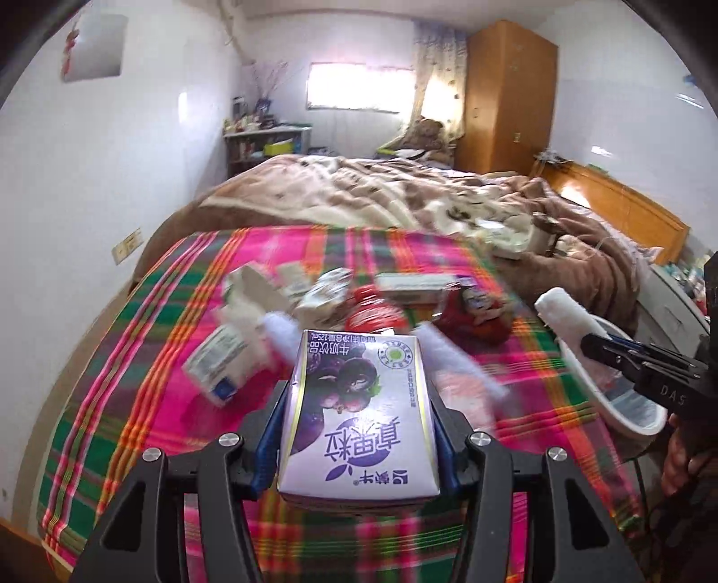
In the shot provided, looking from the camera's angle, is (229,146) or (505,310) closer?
(505,310)

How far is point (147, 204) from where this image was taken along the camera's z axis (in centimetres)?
109.5

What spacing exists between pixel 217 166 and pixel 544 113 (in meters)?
2.685

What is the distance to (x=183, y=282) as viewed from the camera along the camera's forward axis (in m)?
0.334

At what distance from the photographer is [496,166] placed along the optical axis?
5.560 feet

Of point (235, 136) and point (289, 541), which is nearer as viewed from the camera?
point (289, 541)

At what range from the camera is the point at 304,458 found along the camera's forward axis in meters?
0.076

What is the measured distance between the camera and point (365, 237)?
1.524 feet

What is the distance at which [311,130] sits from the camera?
212.4 cm

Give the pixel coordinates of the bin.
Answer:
(646, 428)

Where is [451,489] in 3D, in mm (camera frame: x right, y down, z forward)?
(27, 49, 63)

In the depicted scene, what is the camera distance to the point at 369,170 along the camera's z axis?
1214 mm

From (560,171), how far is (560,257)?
1350 mm

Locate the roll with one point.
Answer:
(566, 310)

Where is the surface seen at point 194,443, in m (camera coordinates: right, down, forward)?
(-0.127, 0.100, 0.174)

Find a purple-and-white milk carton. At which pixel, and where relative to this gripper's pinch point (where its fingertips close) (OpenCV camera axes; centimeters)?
[354,431], offset (0.0, 0.2, -4.8)

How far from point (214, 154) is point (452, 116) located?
2133mm

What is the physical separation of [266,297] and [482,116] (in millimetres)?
2370

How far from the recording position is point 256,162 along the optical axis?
1.990 meters

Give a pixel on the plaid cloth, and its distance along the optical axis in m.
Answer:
[156, 359], 0.232 m

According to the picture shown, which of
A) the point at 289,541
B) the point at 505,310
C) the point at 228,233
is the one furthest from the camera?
the point at 228,233
